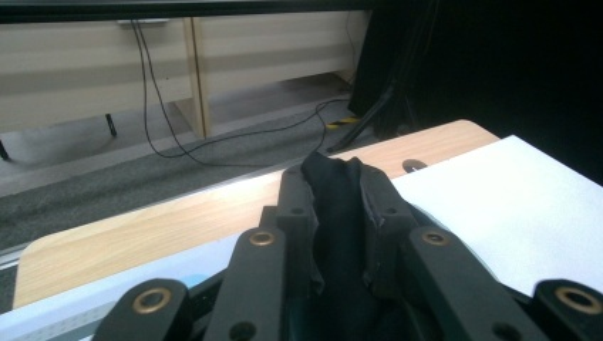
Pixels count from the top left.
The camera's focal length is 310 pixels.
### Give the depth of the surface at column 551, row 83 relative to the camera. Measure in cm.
100.2 centimeters

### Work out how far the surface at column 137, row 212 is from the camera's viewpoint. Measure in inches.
15.5 inches

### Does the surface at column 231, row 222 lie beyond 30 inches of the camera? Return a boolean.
False

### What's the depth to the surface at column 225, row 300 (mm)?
53 millimeters

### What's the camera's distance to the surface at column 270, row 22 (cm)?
138.9 centimeters

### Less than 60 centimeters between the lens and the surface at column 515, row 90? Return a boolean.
False

